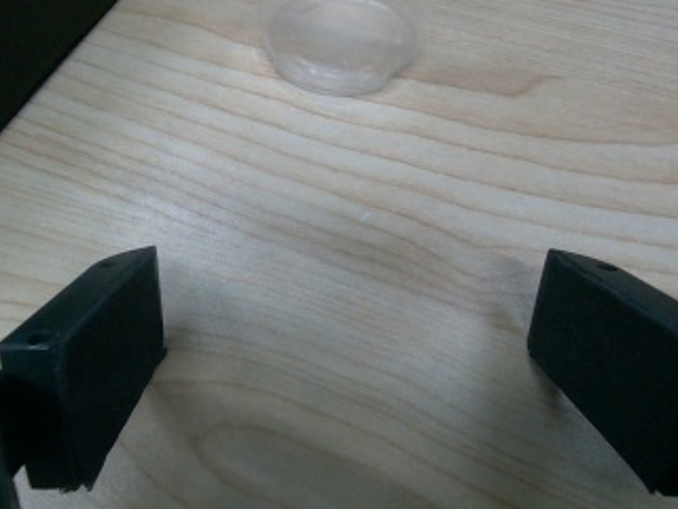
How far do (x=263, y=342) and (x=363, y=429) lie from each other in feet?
0.091

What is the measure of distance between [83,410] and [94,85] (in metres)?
0.109

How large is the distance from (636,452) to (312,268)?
0.068m

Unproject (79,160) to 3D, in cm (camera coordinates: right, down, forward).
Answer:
(-7.1, -2.6, 11.9)

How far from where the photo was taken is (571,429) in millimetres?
97

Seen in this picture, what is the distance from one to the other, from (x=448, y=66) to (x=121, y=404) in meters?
0.128

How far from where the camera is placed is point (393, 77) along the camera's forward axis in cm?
14.0

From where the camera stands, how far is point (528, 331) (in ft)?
0.348

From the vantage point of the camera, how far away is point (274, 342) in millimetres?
101

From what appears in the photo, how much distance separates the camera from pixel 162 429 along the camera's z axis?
9.1 centimetres

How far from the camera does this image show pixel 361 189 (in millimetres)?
121

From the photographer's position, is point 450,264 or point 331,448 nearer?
point 331,448

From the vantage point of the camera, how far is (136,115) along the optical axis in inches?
5.02

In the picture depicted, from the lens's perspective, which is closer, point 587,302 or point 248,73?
point 587,302

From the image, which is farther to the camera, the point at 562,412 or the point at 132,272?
the point at 562,412

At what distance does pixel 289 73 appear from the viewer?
0.137 meters

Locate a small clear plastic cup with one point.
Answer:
[340,43]

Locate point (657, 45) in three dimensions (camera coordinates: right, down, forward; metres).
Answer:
(0.100, -0.066, 0.153)
